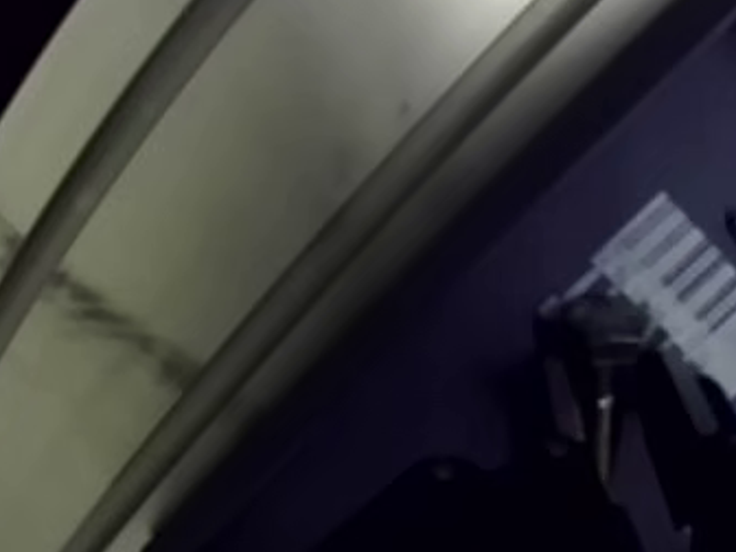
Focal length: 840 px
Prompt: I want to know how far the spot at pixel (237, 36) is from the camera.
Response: 6.2 in

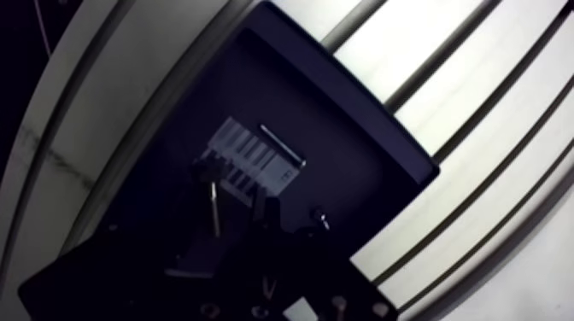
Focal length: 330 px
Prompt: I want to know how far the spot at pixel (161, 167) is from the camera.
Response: 7.0 in

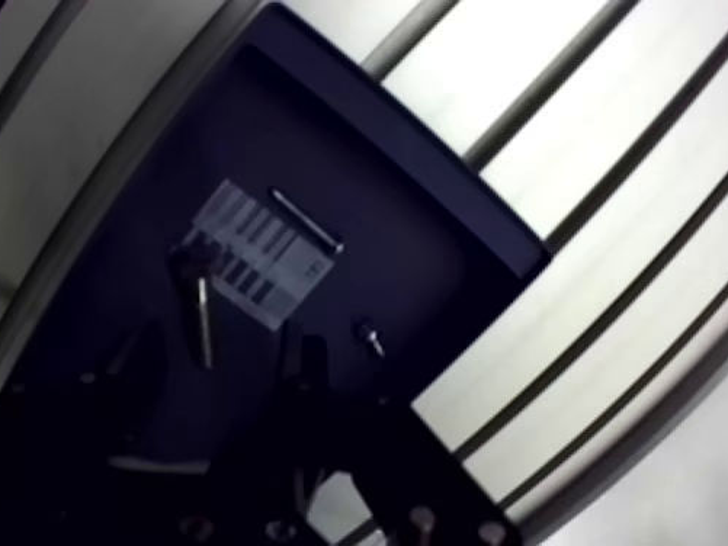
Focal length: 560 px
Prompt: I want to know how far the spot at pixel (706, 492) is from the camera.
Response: 11.2 in

